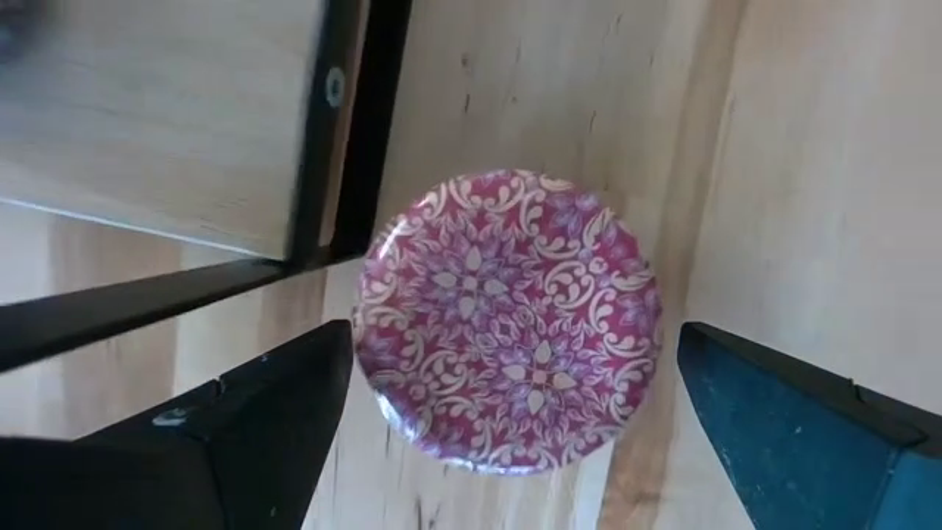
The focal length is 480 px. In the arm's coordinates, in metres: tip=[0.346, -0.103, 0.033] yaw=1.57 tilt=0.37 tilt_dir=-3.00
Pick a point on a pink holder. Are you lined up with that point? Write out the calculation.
Pink holder: at (507, 320)
Spot straight below the gripper: (518, 352)
Gap right in the picture ≈ -0.003 m
Gap up in the picture ≈ 0.009 m
Picture right, in the arm's axes = (cos(yaw), sin(yaw)) = (cos(1.57), sin(1.57)) = (0.001, 1.000)
Picture up, in the arm's axes = (-sin(yaw), cos(yaw)) = (-1.000, 0.001)
Move = gap right · picture right + gap up · picture up = -0.003 · (0.001, 1.000) + 0.009 · (-1.000, 0.001) = (-0.009, -0.003) m
Goal = tip + move = (0.346, -0.103) + (-0.009, -0.003) = (0.337, -0.106) m
Length of the move = √((-0.009)² + (-0.003)²) = 0.009 m
Lined up (within 0.02 m)? 0.009 < 0.02, so yes
